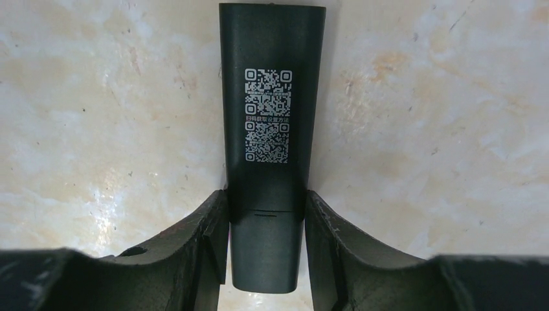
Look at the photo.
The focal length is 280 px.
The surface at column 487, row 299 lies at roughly 3.1 centimetres from the camera.
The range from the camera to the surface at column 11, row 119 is 14.0 centimetres.
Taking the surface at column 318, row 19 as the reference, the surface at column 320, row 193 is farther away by 4.8 centimetres.
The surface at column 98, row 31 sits 12.0 centimetres from the camera.
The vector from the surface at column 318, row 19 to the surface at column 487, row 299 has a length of 9.7 centimetres.
